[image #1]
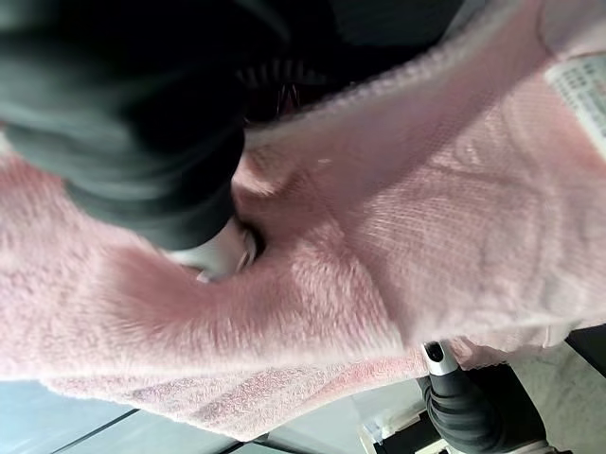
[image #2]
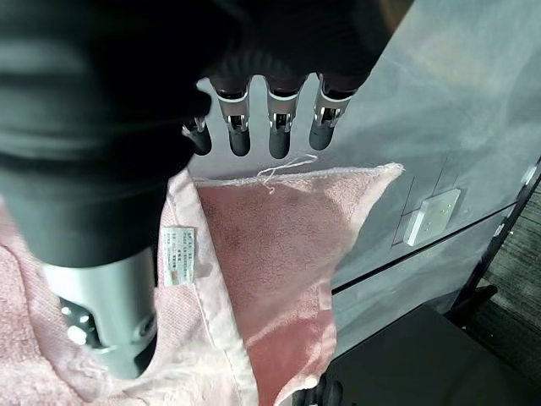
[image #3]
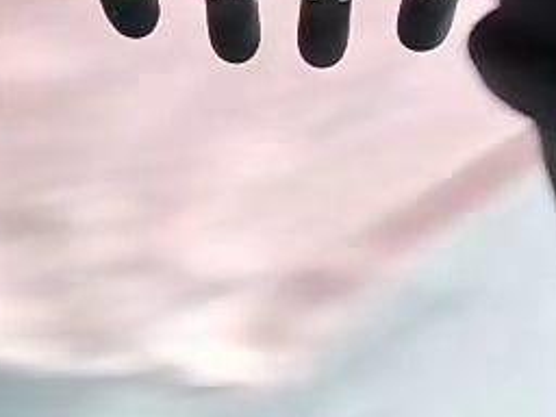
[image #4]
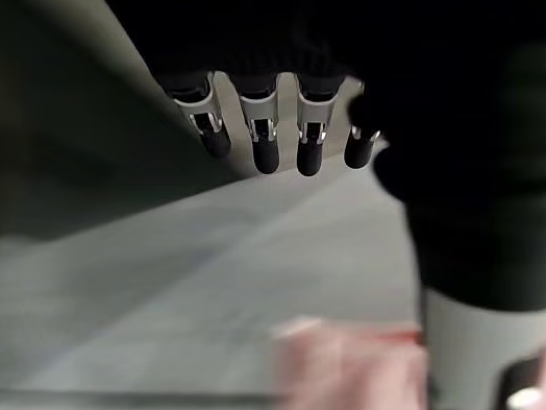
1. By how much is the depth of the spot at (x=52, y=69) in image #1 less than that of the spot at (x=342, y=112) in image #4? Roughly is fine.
142 millimeters
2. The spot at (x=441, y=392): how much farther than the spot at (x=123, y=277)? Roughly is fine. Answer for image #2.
Roughly 390 millimeters
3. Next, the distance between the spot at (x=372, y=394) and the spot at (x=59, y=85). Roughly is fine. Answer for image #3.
Roughly 434 millimeters
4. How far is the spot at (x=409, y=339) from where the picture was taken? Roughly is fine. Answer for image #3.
Roughly 585 millimeters
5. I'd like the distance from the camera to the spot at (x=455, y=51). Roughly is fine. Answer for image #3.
Roughly 338 millimeters
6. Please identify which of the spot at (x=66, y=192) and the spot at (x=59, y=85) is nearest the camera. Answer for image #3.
The spot at (x=59, y=85)
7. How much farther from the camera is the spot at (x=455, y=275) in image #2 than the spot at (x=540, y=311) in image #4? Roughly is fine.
682 millimeters
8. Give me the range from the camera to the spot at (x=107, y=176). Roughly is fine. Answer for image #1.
Roughly 96 millimeters
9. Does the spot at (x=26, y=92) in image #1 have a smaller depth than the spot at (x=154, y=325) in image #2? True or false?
True
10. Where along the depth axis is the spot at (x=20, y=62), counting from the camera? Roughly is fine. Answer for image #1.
Roughly 65 millimeters
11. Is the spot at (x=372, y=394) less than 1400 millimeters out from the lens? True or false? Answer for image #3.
True
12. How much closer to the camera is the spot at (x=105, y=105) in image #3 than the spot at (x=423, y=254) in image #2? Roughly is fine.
254 millimeters
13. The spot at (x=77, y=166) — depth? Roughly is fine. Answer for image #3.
Roughly 354 millimeters
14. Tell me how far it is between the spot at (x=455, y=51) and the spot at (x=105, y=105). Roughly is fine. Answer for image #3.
Roughly 177 millimeters
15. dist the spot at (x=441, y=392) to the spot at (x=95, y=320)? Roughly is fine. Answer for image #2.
Roughly 599 millimeters
